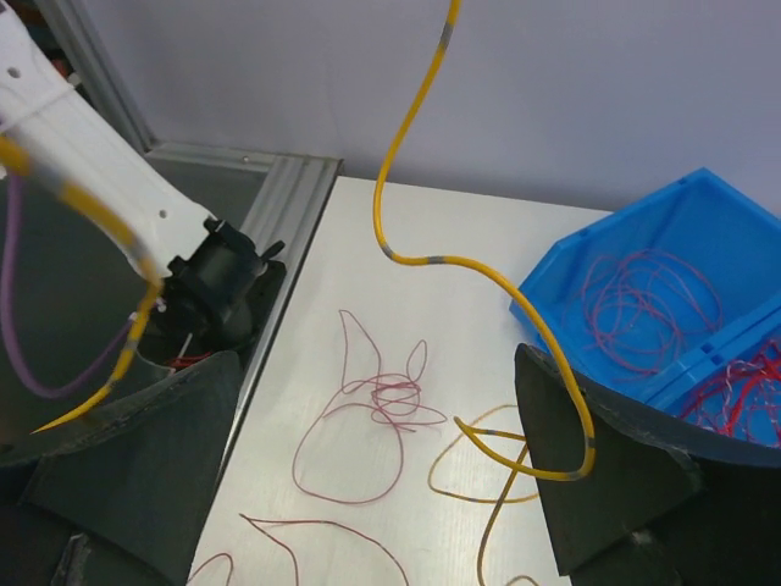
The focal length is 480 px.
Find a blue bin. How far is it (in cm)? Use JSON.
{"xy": [698, 220], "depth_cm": 51.0}
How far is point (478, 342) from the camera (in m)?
0.509
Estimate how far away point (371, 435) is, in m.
0.455
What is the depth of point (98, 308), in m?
0.538
